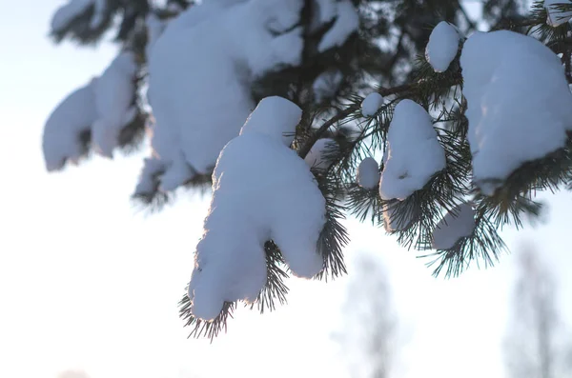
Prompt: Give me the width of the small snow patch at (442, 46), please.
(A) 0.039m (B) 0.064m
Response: (A)

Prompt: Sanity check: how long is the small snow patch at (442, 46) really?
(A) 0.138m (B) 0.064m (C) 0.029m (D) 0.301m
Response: (B)

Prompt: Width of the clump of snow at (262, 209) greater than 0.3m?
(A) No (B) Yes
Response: (A)

